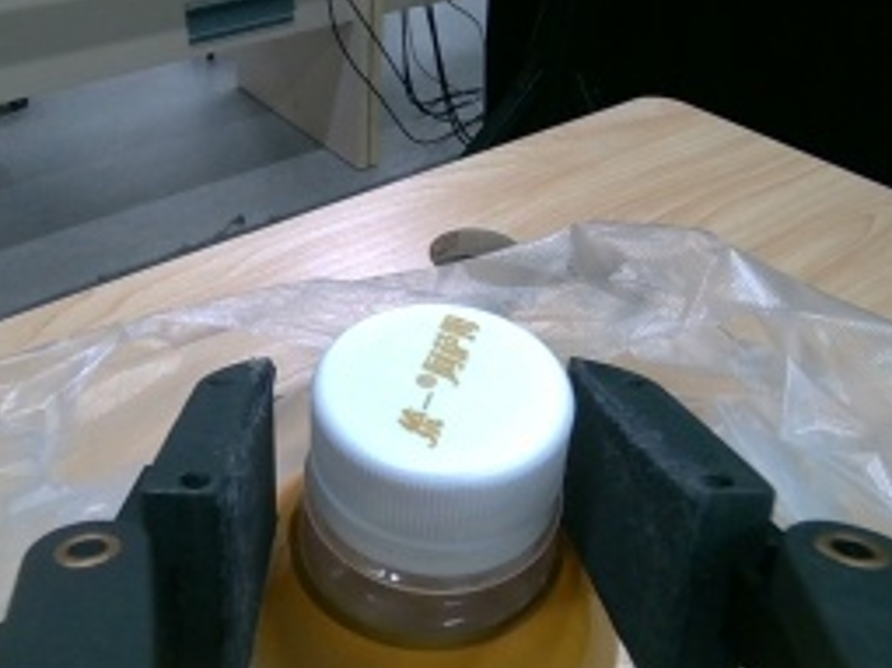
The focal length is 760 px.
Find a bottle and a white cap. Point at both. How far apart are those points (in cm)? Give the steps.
Bottle: pixel (435, 659), depth ≈ 7.9 cm
White cap: pixel (446, 407), depth ≈ 7.2 cm
Gap in the image plane ≈ 2.7 cm
Depth gap = 7.9 − 7.2 = 0.7 cm
Total distance = √(gap in the image plane² + depth gap²) = √(2.7² + 0.7²) = 2.8 cm
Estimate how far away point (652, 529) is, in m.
0.074
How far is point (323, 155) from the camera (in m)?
1.744
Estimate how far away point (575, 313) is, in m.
0.243
